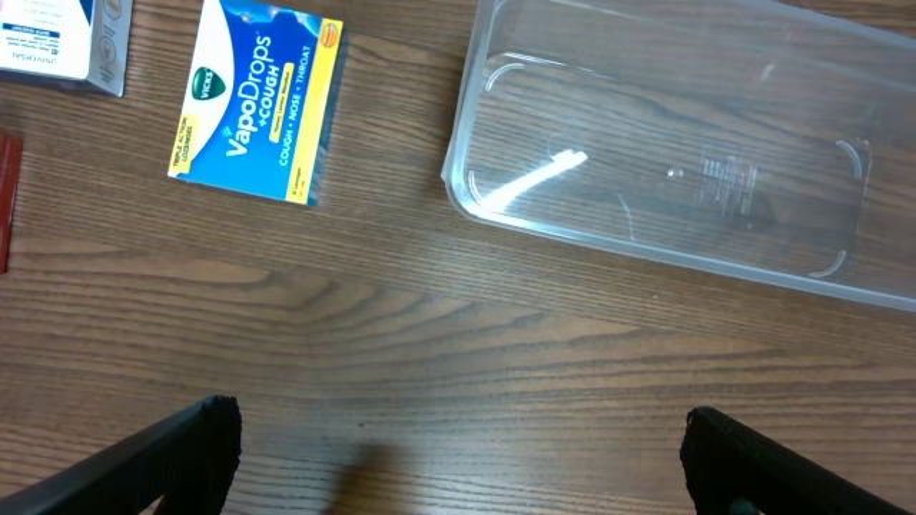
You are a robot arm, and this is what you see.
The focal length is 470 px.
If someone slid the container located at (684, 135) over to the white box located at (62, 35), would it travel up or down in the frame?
up
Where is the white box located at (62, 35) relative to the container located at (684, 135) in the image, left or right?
left
